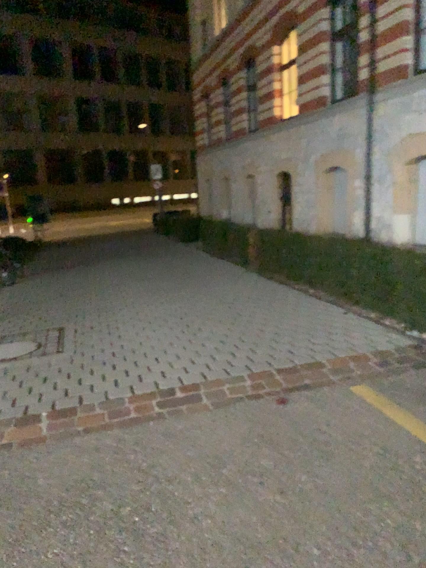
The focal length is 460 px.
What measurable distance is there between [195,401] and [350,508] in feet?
4.99

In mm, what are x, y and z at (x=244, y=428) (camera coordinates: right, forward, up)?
(209, 3035, -984)

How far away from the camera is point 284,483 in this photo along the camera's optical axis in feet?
7.97

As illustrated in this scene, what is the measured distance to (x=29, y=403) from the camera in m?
3.64

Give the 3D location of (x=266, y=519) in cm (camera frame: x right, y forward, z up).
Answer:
(25, 218, -114)

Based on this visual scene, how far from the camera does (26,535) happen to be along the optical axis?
2.21 m

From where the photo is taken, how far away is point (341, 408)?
3203 mm

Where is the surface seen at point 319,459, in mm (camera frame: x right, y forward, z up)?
(607, 2619, -1025)

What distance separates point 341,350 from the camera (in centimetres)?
416

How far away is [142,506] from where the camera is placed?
234cm

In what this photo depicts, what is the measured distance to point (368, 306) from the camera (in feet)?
16.4

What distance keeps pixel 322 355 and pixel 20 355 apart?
2995 mm

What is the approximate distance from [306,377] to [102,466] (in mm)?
1746

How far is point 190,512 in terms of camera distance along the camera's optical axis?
7.43ft

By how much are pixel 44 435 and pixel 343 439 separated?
1.98 m

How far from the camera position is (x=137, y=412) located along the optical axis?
11.1 feet

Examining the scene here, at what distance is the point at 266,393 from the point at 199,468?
3.46 ft
